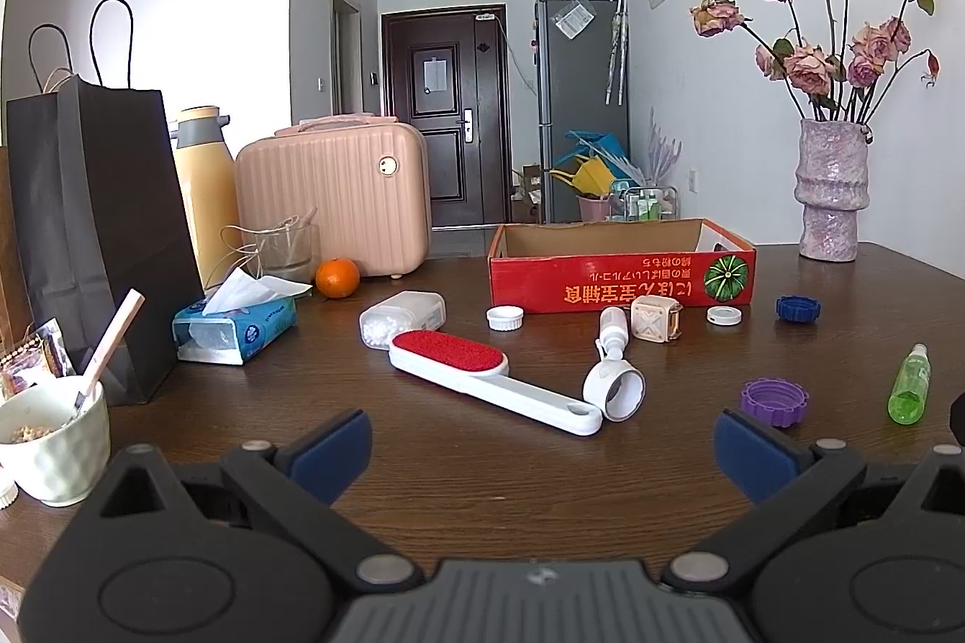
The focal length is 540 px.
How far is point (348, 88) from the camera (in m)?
4.003
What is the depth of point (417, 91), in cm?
476.1
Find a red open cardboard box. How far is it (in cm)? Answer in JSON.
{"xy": [621, 279], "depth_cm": 63.0}
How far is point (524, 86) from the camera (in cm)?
481.5
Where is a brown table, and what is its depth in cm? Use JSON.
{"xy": [477, 491], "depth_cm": 32.9}
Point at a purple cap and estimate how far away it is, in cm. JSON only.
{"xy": [773, 403], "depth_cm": 38.1}
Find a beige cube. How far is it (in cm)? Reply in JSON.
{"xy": [655, 319], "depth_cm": 54.3}
